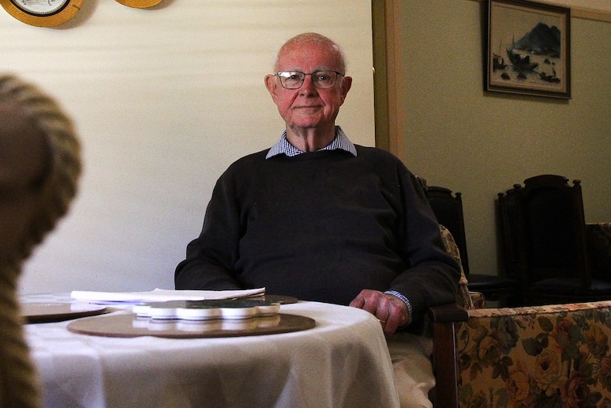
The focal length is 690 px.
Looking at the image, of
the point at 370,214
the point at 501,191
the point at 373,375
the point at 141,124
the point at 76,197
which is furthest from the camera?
the point at 501,191

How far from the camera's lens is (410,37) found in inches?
180

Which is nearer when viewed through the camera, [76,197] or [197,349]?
[76,197]

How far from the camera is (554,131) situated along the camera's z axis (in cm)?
520

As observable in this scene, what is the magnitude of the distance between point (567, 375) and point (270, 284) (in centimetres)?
77

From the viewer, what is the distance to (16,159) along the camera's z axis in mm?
315

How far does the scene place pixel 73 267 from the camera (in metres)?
2.17

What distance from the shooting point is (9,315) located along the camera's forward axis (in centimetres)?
34

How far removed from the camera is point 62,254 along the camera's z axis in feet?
7.10

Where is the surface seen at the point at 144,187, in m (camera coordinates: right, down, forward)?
(-0.53, -0.06, 2.27)

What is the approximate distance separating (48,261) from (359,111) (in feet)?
3.90

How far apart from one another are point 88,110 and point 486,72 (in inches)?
132

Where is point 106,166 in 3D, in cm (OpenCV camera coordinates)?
(-64, -12, 223)

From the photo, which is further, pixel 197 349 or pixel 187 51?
pixel 187 51

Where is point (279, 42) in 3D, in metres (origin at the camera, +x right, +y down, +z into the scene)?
(-0.09, -0.57, 2.43)

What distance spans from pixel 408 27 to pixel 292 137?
8.94ft

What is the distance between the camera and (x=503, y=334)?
5.39ft

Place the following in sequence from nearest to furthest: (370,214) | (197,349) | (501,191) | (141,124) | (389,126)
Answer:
(197,349) < (370,214) < (141,124) < (389,126) < (501,191)

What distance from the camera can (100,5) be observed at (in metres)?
2.22

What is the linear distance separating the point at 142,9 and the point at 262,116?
53cm

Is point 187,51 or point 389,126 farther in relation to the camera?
point 389,126

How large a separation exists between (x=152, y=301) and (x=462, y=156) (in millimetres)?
3932

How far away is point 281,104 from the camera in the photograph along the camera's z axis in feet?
7.12
